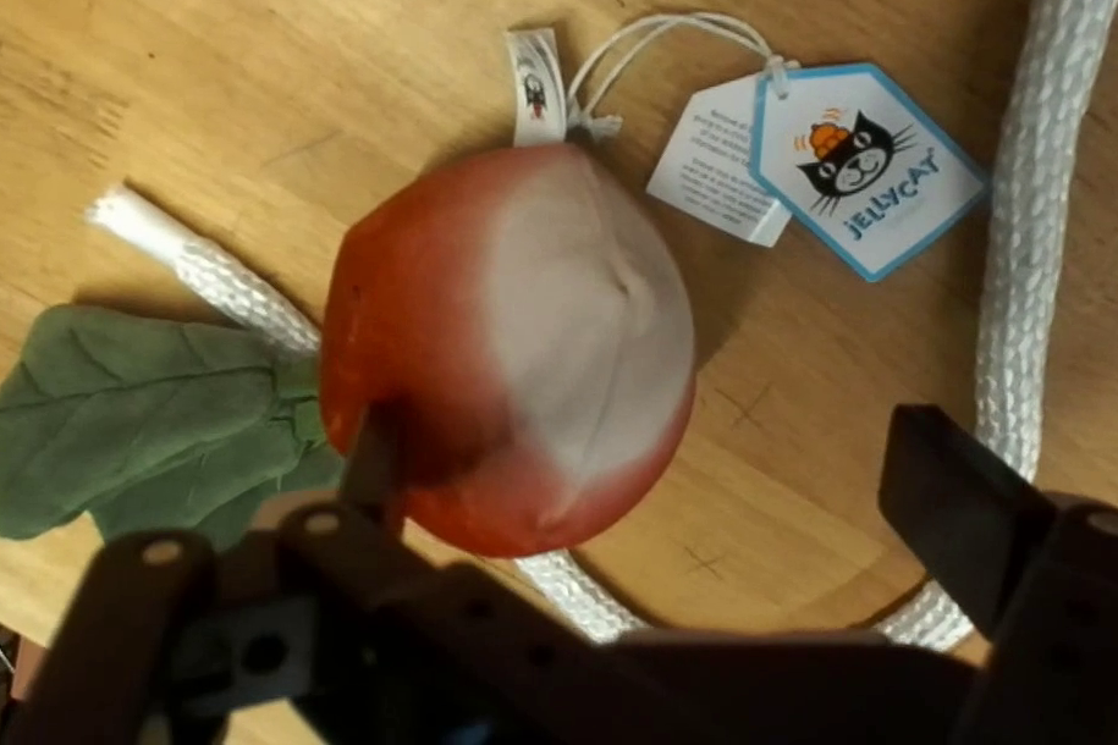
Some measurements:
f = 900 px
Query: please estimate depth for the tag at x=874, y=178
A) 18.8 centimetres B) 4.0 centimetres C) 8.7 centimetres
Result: A
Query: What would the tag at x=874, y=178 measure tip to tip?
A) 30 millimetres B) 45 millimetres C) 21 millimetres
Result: B
